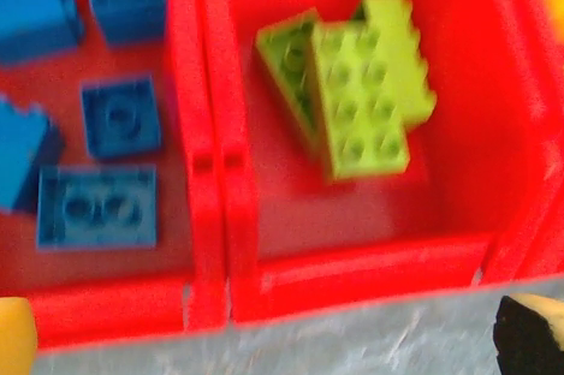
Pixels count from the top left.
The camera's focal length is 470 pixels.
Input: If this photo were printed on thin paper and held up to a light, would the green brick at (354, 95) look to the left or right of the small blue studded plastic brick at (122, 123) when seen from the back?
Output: left
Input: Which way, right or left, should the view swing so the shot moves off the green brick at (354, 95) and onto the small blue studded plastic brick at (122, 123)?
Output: left
